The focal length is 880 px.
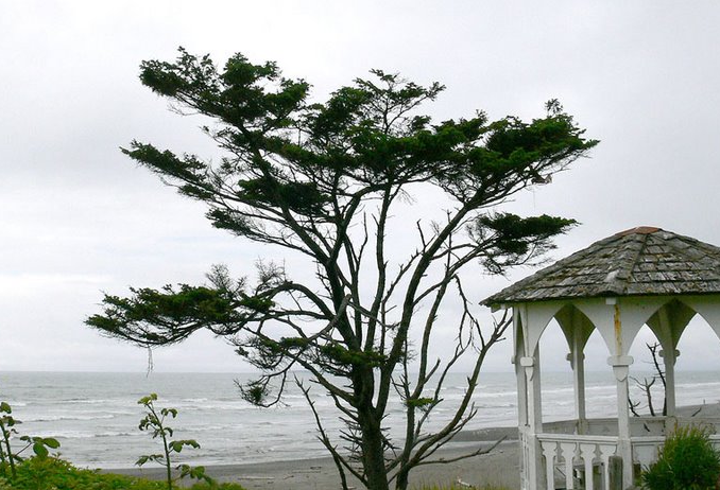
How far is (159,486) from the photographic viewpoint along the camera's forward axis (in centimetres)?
655

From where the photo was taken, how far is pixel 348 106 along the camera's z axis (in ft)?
51.2

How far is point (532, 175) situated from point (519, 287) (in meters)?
5.82

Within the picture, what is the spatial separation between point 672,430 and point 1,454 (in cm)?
733

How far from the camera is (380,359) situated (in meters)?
14.1

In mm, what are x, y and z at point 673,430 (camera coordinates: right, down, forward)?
(3382, 2001, 9759)

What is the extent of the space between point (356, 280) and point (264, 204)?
225cm

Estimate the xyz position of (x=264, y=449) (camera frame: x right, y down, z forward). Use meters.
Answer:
(-3.98, 8.52, 36.47)

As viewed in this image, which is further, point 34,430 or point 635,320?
point 34,430

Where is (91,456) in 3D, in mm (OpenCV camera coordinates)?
(-9993, 7896, 32165)

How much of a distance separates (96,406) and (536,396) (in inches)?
2202

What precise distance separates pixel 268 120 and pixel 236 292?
3.15m

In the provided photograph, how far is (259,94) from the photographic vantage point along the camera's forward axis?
1498 centimetres

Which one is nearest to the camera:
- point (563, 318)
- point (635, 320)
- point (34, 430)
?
point (635, 320)

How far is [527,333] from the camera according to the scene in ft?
35.2

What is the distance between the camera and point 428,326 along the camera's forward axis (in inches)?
633

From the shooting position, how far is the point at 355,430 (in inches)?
632

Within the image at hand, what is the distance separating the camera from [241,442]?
3926 cm

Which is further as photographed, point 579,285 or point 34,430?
point 34,430

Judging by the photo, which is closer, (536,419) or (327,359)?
(536,419)

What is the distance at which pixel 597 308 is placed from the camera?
9836 millimetres

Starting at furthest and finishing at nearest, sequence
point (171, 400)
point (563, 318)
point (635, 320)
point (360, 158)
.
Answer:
point (171, 400) → point (360, 158) → point (563, 318) → point (635, 320)

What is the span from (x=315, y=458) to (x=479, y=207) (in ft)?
58.6
